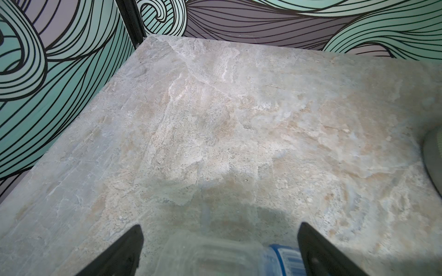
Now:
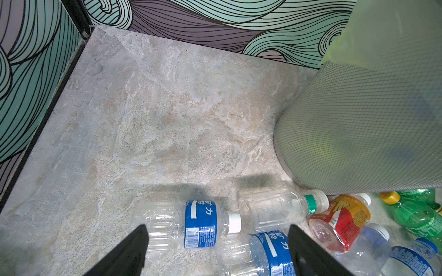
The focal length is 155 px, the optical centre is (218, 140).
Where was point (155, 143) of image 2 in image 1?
[201, 167]
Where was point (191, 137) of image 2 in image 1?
[260, 161]
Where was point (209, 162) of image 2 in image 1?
[299, 212]
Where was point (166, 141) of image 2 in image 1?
[218, 164]
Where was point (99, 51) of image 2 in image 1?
[146, 55]
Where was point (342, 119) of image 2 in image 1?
out of view
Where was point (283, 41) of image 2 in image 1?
[392, 27]
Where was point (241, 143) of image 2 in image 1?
[358, 178]
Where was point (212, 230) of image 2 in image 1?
out of view
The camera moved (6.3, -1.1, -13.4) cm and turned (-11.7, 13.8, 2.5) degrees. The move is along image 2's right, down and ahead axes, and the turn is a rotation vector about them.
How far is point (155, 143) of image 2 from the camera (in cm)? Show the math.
Same point in image 1: (201, 167)
Lens distortion: small
With the camera's turn undone = (201, 167) rotated by (11.7, -13.8, -2.5) degrees = (162, 137)
Disparity in x = 162 − 155 = 7 px, too small to triangulate
Depth by eye ≈ 30.8 cm
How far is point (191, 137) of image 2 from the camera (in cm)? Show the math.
Same point in image 1: (260, 161)
Lens distortion: small
With the camera's turn undone = (260, 161) rotated by (11.7, -13.8, -2.5) degrees = (222, 128)
Disparity in x = 222 − 191 = 31 px
Pixels from centre = 222 − 218 = 4 px
Depth = (focal length × move right − pixels from centre × move ahead) / disparity = (155 × 6.3 − 4 × (-13.4)) / 31 = (976.5 − (-53.6)) / 31 = 1030.1 / 31 = 33.2 cm
